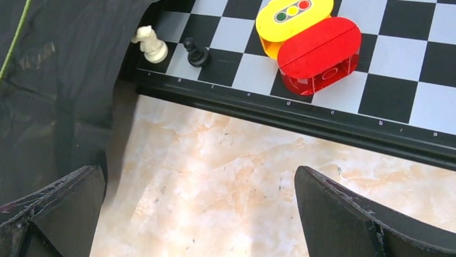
After rotating the photo 90 degrees counterclockwise, is the yellow block located at (x=295, y=12) lower or higher than the black pawn? -> Higher
If we cropped this photo down to only its right half, would the part of the chessboard located at (x=411, y=109) still be in it? -> Yes
Suppose wrapping paper unrolled sideways across the frame reached the white knight first and the red block located at (x=317, y=54) second. Which edge, left or right, did it start at? -> Left
If this photo were flipped upside down, would the black pawn appear below the yellow block located at (x=295, y=12)? -> No
If this photo were rotated 180 degrees, would the white knight end up to the right or left of the red block located at (x=317, y=54)? -> Right
Passing an item from the spot of the black pawn to the spot of the yellow block located at (x=295, y=12), which image direction does it move: left or right? -> Right
